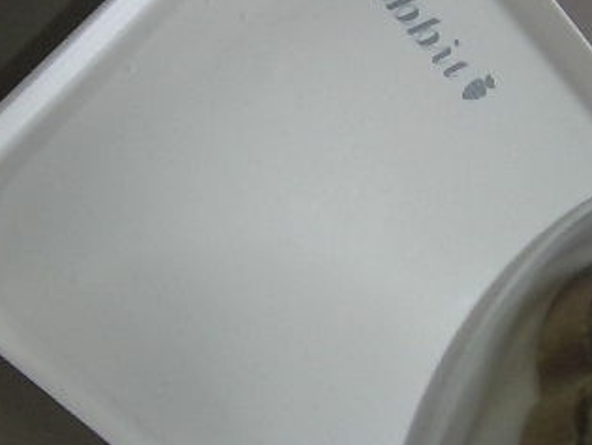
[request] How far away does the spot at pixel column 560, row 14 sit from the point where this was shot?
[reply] 337 millimeters from the camera.
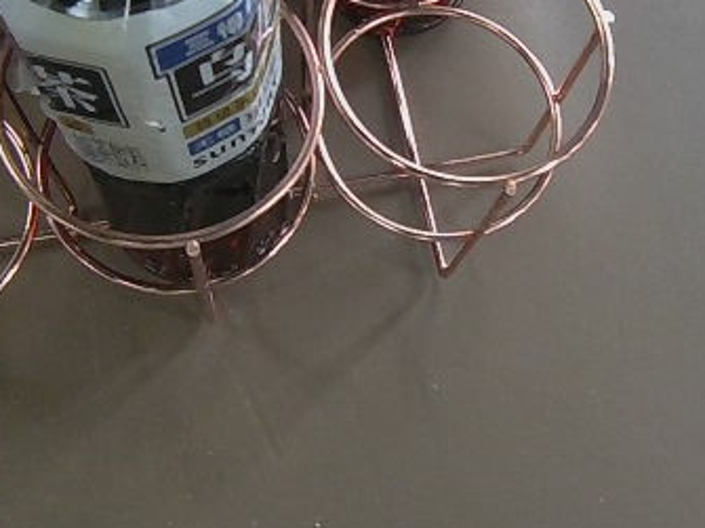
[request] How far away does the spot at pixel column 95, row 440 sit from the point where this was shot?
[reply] 356 millimeters from the camera.
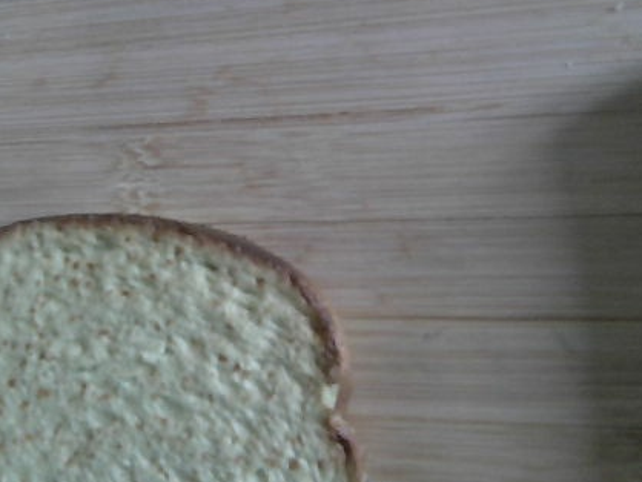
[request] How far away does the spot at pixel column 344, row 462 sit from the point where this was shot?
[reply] 158 millimeters from the camera.
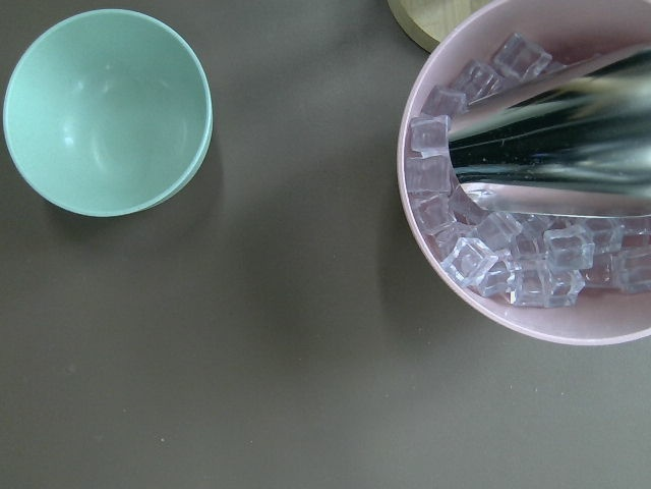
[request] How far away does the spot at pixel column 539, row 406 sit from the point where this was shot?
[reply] 342 millimeters from the camera.
